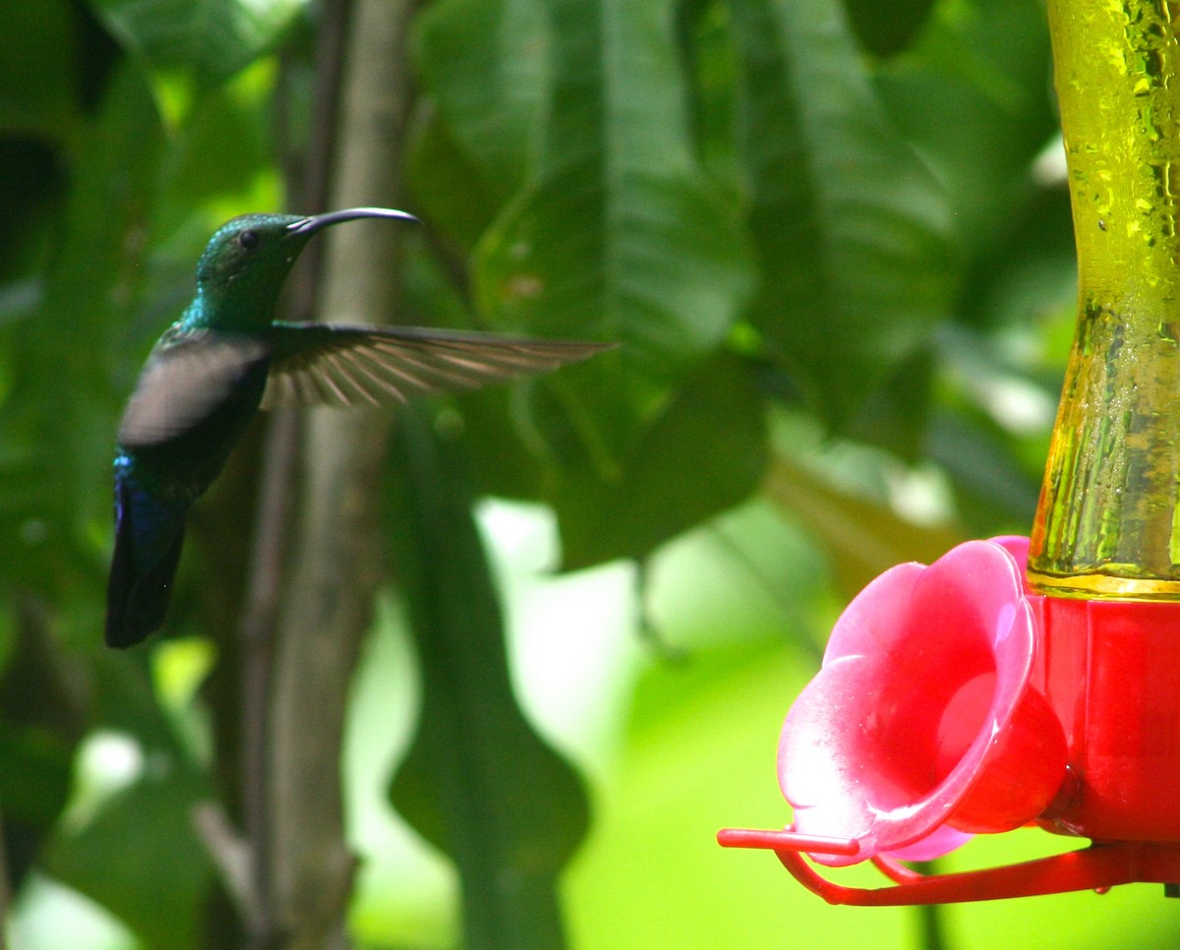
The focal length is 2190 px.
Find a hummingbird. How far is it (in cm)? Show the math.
Location: (255, 378)
Opposite edges: (117, 498), (414, 218)
Apparent span = sqrt((414 - 117)**2 + (498 - 218)**2) = 408 px
Real span ~ 8.1 cm
Depth = focal length * real span / apparent span = 2190 * 8.1 / 408 = 43.5 cm
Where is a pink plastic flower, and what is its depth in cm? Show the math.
Location: (922, 710)
Opposite edges: (848, 861), (1010, 538)
Apparent span = sqrt((1010 - 848)**2 + (861 - 538)**2) = 361 px
Real span ~ 6.3 cm
Depth = focal length * real span / apparent span = 2190 * 6.3 / 361 = 38.2 cm
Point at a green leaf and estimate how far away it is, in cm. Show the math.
Location: (669, 470)
Opposite edges: (562, 562), (759, 394)
Apparent span = sqrt((759 - 562)**2 + (562 - 394)**2) = 259 px
Real span ~ 6.5 cm
Depth = focal length * real span / apparent span = 2190 * 6.5 / 259 = 55.0 cm
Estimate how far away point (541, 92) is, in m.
0.491
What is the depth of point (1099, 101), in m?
0.365
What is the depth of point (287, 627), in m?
0.558
